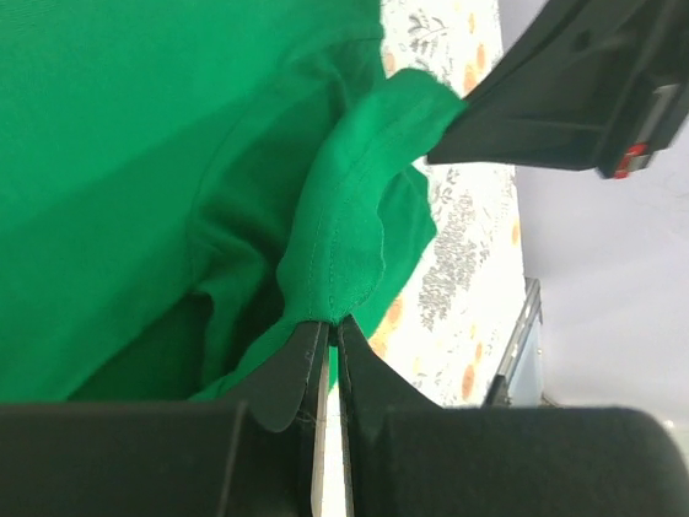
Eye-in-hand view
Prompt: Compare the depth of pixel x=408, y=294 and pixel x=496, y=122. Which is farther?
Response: pixel x=408, y=294

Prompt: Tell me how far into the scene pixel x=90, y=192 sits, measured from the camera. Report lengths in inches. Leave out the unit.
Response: 6.3

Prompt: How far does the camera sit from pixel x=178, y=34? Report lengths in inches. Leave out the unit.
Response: 7.3

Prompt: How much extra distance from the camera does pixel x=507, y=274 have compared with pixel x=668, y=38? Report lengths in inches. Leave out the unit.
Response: 16.7

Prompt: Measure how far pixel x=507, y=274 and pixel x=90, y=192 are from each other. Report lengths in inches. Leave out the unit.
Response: 21.3

